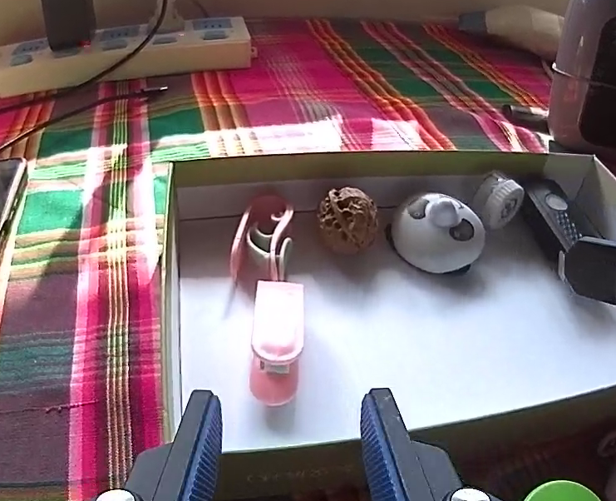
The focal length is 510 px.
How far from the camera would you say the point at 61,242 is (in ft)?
0.758

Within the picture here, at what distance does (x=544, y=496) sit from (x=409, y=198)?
0.154m

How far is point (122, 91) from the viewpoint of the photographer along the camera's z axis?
36.3 centimetres

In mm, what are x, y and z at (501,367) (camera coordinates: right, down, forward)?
(79, 47, 194)

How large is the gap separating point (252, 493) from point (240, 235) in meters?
0.107

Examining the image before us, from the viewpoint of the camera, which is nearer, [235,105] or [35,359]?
[35,359]

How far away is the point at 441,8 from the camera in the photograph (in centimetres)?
54.1

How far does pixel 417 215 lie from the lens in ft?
0.766

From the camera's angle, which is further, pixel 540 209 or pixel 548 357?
pixel 540 209

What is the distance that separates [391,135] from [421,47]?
0.706 ft

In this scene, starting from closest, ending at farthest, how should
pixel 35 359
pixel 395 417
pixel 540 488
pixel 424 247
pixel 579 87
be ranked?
pixel 395 417 < pixel 540 488 < pixel 35 359 < pixel 424 247 < pixel 579 87

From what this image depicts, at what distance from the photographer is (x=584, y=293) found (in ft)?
0.474

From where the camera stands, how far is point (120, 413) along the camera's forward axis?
0.169m

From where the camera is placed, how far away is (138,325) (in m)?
0.199

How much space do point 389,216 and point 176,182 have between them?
107 millimetres

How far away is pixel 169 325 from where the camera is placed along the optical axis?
0.164 metres

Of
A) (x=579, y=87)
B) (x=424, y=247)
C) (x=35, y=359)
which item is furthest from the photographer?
(x=579, y=87)

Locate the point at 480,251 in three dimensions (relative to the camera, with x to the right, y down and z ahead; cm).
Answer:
(8.0, 0.0, 22.9)

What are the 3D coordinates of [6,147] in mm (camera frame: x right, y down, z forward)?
(-182, -65, 269)

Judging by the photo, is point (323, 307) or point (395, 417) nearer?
point (395, 417)

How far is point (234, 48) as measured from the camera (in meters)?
0.387

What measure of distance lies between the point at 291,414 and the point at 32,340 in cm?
11.1

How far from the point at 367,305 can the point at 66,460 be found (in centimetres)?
13.4
